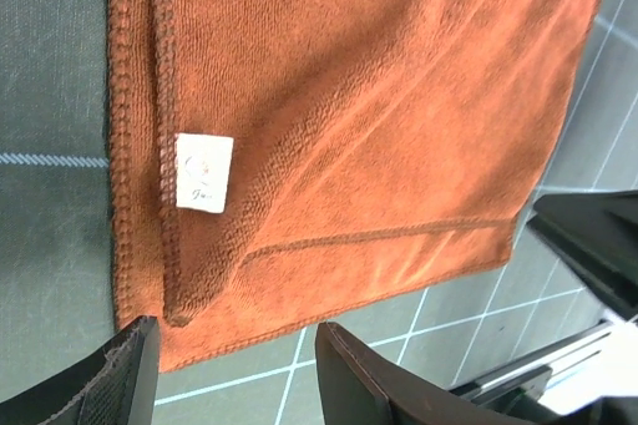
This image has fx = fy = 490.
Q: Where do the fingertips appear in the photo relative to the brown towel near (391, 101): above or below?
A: Below
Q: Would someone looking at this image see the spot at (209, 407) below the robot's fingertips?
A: Yes
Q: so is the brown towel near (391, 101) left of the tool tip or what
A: No
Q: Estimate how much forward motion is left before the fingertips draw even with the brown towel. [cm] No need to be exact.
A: ~10 centimetres
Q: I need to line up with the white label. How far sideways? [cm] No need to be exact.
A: Left: 1 centimetre
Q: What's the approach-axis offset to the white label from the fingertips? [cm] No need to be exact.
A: ~5 centimetres
